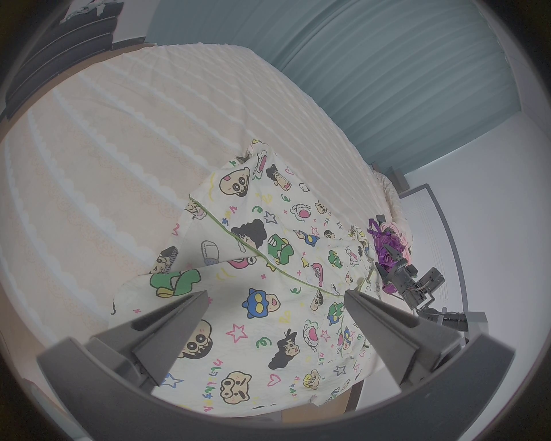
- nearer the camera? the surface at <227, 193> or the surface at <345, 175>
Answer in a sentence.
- It looks like the surface at <227, 193> is nearer.
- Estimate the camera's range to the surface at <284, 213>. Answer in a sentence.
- I'd say 27.3 centimetres.
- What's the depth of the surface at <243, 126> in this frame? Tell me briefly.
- Estimated at 29.4 centimetres.
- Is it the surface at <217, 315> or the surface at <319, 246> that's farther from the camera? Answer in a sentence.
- The surface at <319, 246> sits farther back.
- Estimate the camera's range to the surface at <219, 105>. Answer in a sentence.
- The camera is 27.5 centimetres from the surface at <219, 105>.
